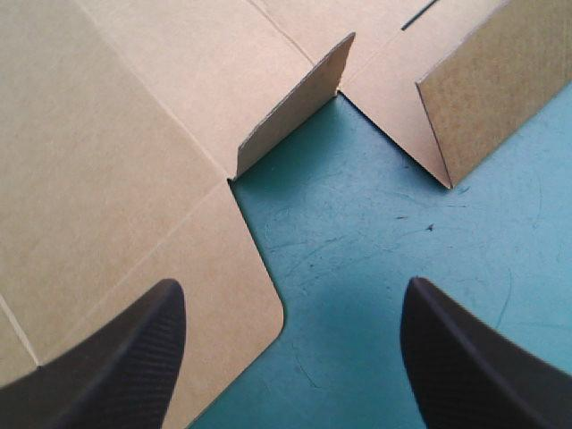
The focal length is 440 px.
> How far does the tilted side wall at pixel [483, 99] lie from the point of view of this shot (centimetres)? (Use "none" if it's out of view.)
25.0 centimeters
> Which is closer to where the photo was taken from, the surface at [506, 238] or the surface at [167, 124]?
the surface at [506, 238]
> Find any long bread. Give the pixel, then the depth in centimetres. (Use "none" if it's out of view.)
none
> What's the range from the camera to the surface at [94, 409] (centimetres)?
6.9 centimeters
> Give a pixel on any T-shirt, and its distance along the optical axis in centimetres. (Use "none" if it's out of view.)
none
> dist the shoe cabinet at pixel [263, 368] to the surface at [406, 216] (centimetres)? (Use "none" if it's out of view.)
none
